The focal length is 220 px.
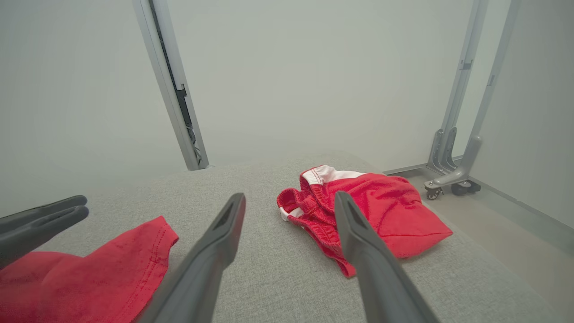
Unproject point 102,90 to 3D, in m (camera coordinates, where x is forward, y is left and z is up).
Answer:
(0.563, 0.482, 0.236)

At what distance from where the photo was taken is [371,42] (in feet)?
2.233

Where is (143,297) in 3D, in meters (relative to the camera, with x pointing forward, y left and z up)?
(0.178, 0.118, -0.097)

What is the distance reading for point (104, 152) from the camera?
0.630m

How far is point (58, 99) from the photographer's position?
1.781 ft

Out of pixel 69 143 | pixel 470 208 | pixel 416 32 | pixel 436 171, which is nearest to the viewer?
pixel 69 143

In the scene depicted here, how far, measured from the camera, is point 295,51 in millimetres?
644

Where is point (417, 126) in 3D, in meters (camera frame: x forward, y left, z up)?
(0.873, -0.526, 0.214)

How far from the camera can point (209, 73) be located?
2.031ft

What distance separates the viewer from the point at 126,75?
564 mm

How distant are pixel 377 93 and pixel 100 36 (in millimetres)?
812

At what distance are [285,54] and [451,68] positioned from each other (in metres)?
0.623

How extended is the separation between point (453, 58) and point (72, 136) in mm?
1240

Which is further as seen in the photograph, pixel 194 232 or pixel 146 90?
pixel 146 90

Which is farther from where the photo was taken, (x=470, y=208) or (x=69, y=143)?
(x=470, y=208)

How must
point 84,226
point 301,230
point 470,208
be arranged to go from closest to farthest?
1. point 301,230
2. point 84,226
3. point 470,208

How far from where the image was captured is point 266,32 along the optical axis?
1.979 feet

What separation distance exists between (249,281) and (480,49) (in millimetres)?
1048

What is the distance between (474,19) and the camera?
0.705 metres

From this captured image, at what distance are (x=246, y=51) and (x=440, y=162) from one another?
0.904 metres

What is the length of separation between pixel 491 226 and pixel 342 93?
2.229 feet

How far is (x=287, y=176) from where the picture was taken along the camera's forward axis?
1.263ft

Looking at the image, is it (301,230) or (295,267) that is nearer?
(295,267)
